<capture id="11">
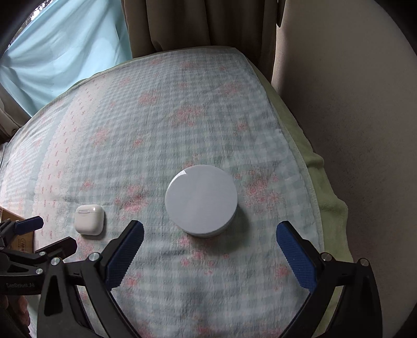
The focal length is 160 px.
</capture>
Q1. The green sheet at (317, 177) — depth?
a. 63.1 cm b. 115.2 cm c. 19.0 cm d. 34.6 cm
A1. c. 19.0 cm

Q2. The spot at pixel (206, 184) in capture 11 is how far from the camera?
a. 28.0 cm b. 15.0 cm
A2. b. 15.0 cm

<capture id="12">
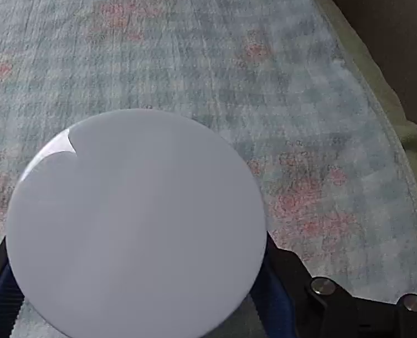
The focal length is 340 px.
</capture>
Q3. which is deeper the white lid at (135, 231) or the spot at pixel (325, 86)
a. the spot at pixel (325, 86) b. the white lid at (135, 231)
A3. a. the spot at pixel (325, 86)

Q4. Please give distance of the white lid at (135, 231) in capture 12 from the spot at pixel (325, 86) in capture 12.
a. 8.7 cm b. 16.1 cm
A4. b. 16.1 cm

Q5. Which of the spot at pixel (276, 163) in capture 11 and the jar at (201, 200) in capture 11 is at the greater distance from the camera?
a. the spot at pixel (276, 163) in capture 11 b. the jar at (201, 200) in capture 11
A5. a. the spot at pixel (276, 163) in capture 11

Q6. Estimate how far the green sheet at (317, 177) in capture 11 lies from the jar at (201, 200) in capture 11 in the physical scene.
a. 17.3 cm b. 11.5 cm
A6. a. 17.3 cm

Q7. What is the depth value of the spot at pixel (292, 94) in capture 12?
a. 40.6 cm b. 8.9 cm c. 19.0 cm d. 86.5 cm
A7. c. 19.0 cm

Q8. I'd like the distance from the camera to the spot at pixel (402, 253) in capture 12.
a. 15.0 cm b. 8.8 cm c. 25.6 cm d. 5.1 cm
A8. a. 15.0 cm

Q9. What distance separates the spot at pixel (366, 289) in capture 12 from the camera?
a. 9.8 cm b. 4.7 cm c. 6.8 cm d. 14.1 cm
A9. d. 14.1 cm

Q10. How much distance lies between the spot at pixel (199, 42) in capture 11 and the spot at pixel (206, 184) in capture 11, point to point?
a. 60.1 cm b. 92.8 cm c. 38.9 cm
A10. a. 60.1 cm

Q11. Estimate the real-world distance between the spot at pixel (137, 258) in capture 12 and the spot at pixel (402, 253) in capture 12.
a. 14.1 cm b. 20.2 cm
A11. a. 14.1 cm

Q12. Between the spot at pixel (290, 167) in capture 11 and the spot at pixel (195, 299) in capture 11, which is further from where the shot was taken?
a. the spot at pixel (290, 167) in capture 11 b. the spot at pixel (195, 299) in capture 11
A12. a. the spot at pixel (290, 167) in capture 11

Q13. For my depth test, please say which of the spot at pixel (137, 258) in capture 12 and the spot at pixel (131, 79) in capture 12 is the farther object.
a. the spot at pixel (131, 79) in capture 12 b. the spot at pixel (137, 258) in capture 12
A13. a. the spot at pixel (131, 79) in capture 12

